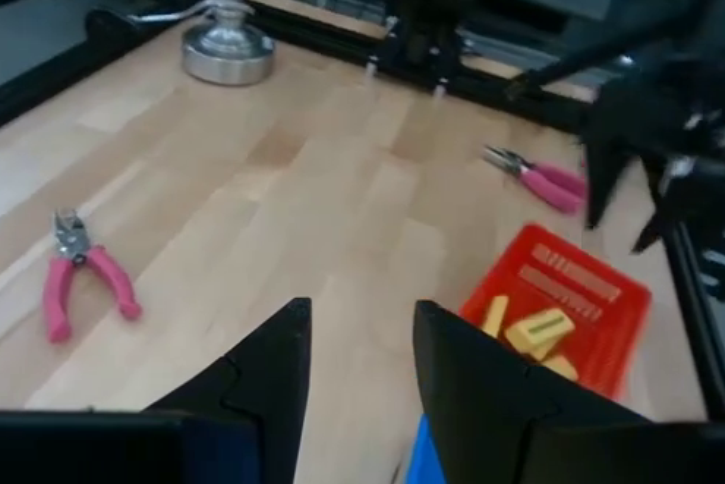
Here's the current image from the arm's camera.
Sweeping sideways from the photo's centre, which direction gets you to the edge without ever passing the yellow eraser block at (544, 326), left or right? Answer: left
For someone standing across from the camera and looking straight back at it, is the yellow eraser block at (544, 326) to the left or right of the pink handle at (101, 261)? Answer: left
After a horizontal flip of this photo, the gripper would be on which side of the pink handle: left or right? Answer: left
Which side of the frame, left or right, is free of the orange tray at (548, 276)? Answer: left
